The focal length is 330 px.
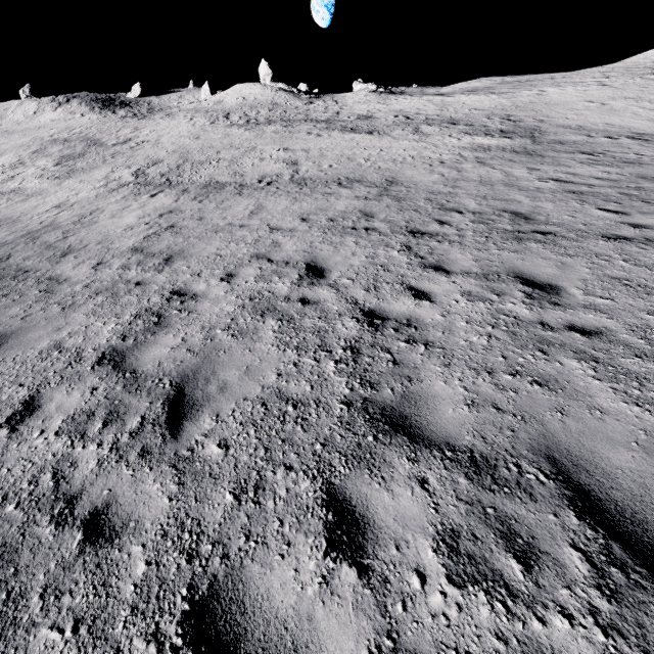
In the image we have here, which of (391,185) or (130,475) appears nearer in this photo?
(130,475)

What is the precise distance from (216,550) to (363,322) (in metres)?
3.48

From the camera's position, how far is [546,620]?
1.95m

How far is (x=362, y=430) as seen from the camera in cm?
330

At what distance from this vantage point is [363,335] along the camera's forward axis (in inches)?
189

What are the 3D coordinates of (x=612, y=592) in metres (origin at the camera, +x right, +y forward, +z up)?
(1.78, 2.04, -1.65)

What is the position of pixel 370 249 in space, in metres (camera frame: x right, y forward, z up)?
(1.02, 7.68, 1.81)

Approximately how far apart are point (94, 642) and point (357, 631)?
5.40 feet

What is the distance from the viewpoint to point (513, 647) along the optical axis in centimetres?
187

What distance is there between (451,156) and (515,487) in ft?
56.5

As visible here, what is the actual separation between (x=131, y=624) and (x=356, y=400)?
8.16 ft

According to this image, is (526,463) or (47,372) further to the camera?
(47,372)

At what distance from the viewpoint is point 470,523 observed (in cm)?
246

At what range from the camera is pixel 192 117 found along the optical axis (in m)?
40.0

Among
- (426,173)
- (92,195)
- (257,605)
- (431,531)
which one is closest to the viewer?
(257,605)

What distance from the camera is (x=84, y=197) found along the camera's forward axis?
17219 mm

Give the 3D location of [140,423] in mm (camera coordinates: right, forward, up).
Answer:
(-2073, 3635, -1073)

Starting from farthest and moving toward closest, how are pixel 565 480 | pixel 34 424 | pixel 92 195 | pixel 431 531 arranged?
1. pixel 92 195
2. pixel 34 424
3. pixel 565 480
4. pixel 431 531

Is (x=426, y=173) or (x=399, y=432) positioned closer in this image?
(x=399, y=432)

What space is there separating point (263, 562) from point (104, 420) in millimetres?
2568

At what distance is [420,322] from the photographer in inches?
196

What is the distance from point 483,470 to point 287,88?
54.0m

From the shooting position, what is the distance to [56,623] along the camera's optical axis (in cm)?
215
